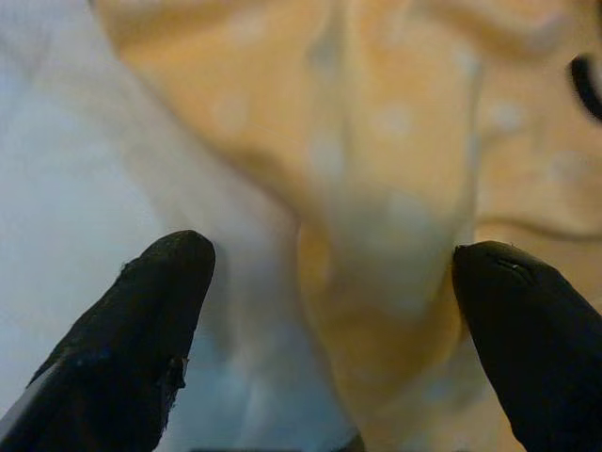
- In this picture, how far from the camera is the surface at (548,40)? Report lengths in mm.
- 132 millimeters
- More than 40 millimeters between the camera and the yellow blanket at (376,140)?
- Yes
- Range to the surface at (221,100)? Report lengths in mm.
- 107 millimeters
